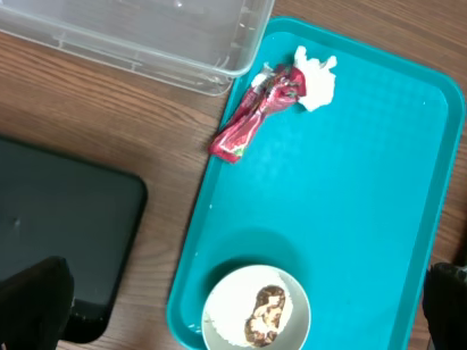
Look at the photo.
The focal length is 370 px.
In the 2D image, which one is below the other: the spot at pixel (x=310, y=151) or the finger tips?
the finger tips
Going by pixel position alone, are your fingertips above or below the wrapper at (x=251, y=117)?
below
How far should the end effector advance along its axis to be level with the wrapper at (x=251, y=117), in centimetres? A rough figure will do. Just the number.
32
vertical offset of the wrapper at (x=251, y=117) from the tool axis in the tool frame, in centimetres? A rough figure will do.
down by 8
